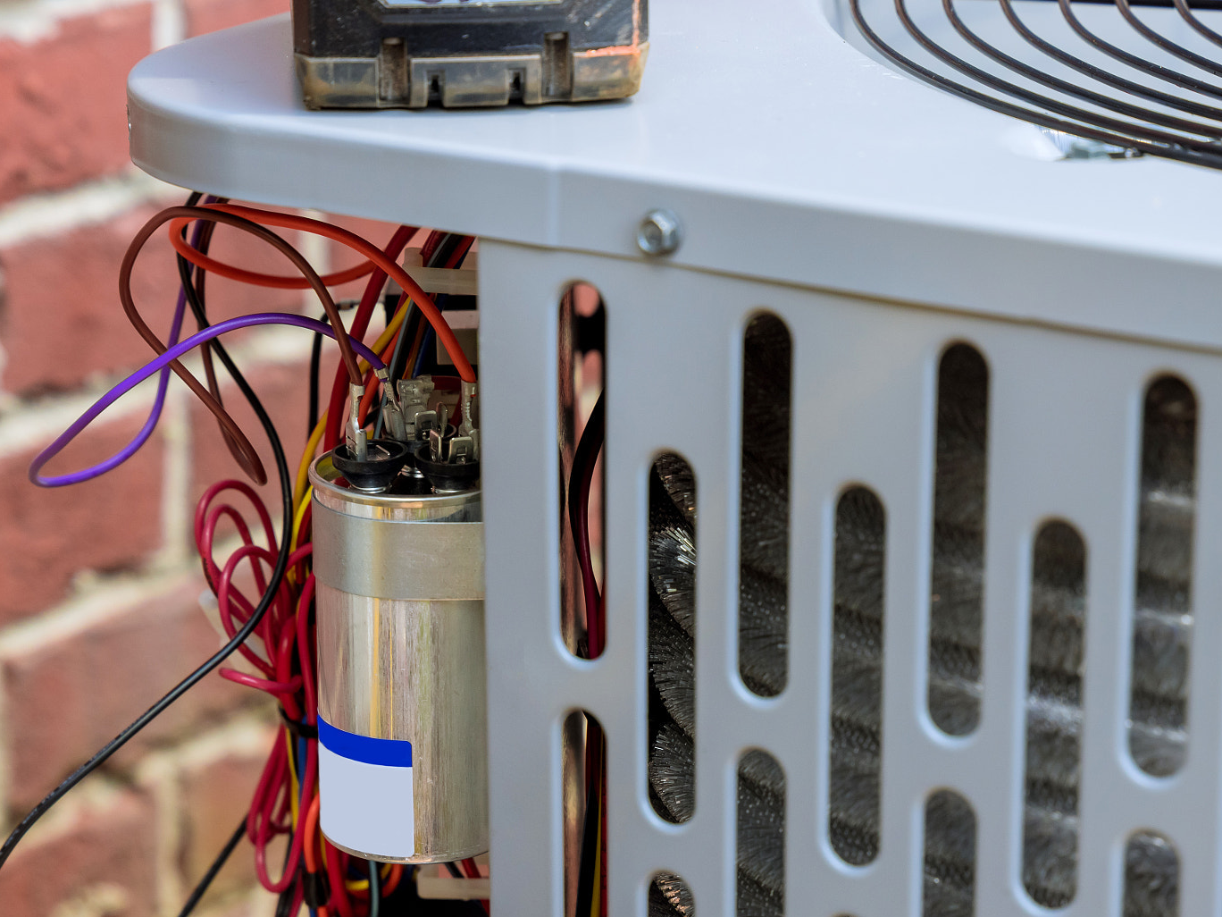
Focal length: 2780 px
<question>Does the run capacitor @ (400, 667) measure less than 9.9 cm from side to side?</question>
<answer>Yes.</answer>
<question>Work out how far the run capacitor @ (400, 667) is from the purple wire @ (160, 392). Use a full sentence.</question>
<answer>Taking depth into account, the run capacitor @ (400, 667) and the purple wire @ (160, 392) are 14.1 cm apart.</answer>
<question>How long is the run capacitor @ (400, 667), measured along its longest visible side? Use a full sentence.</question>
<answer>Along its longest axis, the run capacitor @ (400, 667) measures 10.6 cm.</answer>
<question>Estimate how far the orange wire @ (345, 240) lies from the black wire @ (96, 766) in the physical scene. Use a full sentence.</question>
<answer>The straight-line distance between the black wire @ (96, 766) and the orange wire @ (345, 240) is 22.0 cm.</answer>
